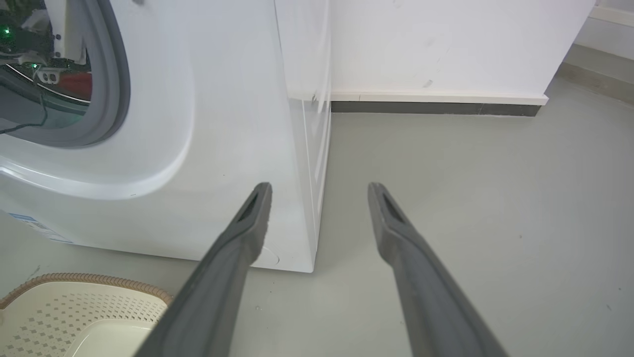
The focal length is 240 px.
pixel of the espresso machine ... espresso machine not visible
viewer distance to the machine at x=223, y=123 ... 215 millimeters
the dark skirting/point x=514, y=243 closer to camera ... point x=514, y=243
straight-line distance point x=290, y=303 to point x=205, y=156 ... 334 millimeters
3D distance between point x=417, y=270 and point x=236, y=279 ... 53 millimeters
